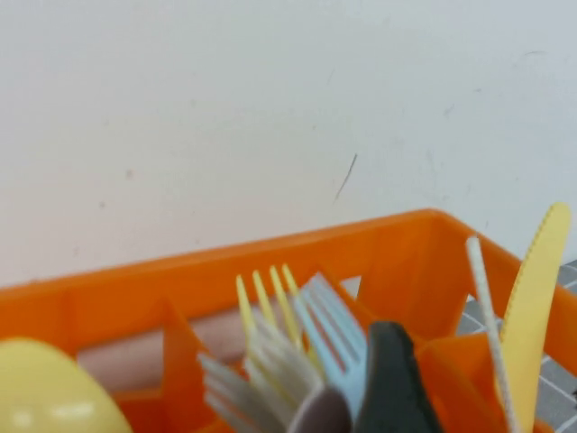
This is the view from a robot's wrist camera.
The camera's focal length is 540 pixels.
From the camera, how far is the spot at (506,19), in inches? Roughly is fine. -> around 13in
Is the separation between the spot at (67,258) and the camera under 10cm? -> no
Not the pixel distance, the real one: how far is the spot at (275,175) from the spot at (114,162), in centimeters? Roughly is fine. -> around 9cm
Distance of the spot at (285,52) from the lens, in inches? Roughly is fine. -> around 10in
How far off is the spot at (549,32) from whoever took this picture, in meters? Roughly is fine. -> around 0.35m
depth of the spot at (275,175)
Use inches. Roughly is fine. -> around 11in
